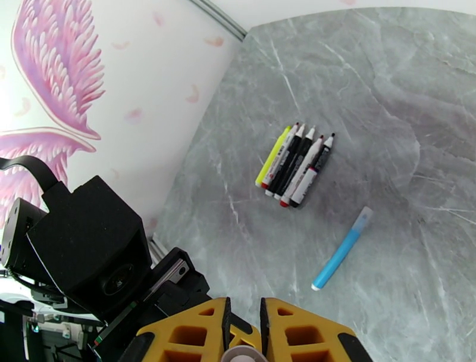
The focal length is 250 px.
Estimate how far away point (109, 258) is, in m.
0.069
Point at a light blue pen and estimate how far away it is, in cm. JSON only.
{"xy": [364, 218], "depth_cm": 30.4}
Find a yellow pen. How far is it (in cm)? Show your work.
Location: (281, 137)
Edges: (257, 186), (286, 127)
Apparent size = √((286 − 257)² + (186 − 127)²) = 66 px
Actual size ≈ 11.9 cm
Depth = focal length × actual size ÷ apparent size = 250 × 11.9 ÷ 66 = 45.1 cm
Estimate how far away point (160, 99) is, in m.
0.648
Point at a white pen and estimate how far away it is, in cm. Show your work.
Location: (271, 172)
Edges: (264, 187), (296, 123)
Apparent size = √((296 − 264)² + (187 − 123)²) = 72 px
Actual size ≈ 12.7 cm
Depth = focal length × actual size ÷ apparent size = 250 × 12.7 ÷ 72 = 44.1 cm
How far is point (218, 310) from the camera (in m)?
0.076
